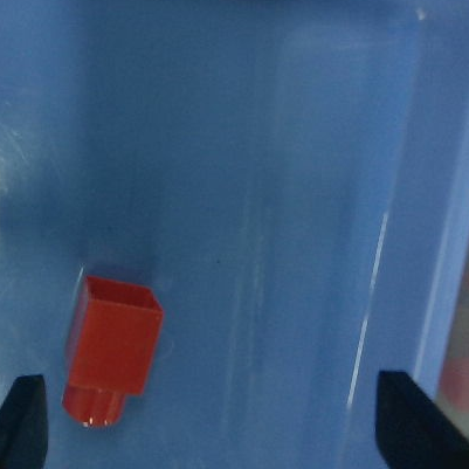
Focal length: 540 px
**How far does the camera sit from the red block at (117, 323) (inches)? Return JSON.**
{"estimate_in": 8.3}

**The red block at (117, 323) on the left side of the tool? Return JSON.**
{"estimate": true}

